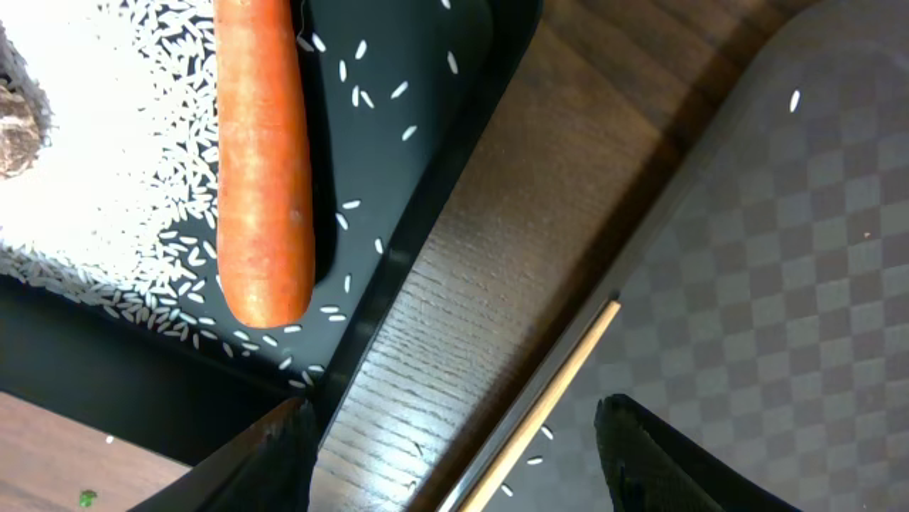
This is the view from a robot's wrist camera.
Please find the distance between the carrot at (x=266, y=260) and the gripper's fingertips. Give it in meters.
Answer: 0.082
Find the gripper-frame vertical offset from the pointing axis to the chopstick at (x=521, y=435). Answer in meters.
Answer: down: 0.077
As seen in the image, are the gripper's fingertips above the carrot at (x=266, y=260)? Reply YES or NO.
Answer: NO
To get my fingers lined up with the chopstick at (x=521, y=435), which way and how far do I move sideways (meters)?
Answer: right: 0.027
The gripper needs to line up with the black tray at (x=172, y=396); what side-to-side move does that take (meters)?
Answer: left: 0.101
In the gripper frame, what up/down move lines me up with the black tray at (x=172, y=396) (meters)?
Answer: down: 0.044
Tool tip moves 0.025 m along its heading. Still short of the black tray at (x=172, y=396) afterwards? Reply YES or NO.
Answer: YES
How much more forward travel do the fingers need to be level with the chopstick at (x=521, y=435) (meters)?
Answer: 0.067
